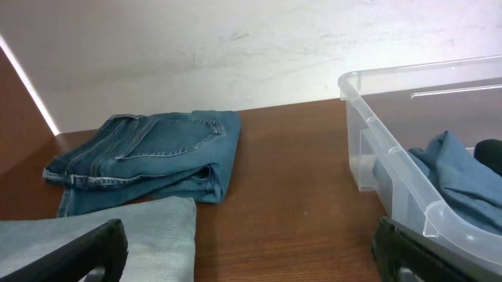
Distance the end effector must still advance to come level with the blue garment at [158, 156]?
25.5 centimetres in the pointing direction.

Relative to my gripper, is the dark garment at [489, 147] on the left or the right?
Right for the dark garment at [489, 147].

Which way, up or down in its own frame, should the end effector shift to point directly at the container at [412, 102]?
In the end effector's frame, the vertical direction toward the container at [412, 102] is down.

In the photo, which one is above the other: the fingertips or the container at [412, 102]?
The container at [412, 102] appears above the fingertips in the photo.

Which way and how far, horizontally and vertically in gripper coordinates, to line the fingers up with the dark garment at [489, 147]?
The in-plane displacement from the gripper axis to the dark garment at [489, 147] amounts to 27.0 centimetres to the right and 6.0 centimetres down.

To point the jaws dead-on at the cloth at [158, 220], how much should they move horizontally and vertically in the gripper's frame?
To line the gripper up with the cloth at [158, 220] in its own frame, it should move 10.4 centimetres to the left and 13.0 centimetres down.

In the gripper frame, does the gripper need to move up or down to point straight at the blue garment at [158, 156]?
In the gripper's frame, pointing straight at the blue garment at [158, 156] requires the gripper to move down.

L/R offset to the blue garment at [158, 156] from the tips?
Roughly 13.8 centimetres to the left for the blue garment at [158, 156].

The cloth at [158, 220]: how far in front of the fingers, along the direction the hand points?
14.3 centimetres in the pointing direction.

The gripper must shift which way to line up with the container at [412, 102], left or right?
Easy: right.

